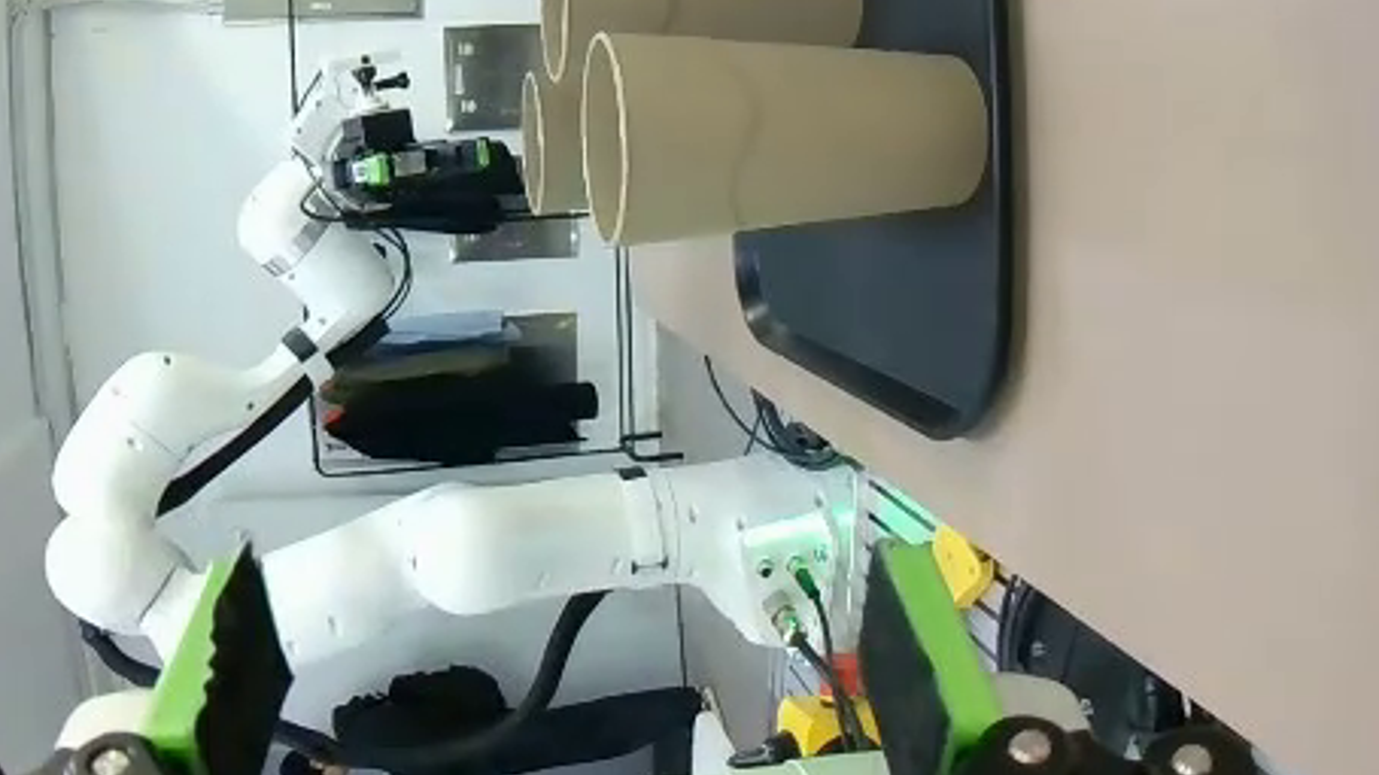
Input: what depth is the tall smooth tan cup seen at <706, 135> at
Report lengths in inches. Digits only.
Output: 15.8
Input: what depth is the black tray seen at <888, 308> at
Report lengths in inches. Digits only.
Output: 20.9
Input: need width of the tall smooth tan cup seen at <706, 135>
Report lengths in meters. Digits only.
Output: 0.070
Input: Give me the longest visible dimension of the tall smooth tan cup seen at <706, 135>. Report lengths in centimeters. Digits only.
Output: 17.2
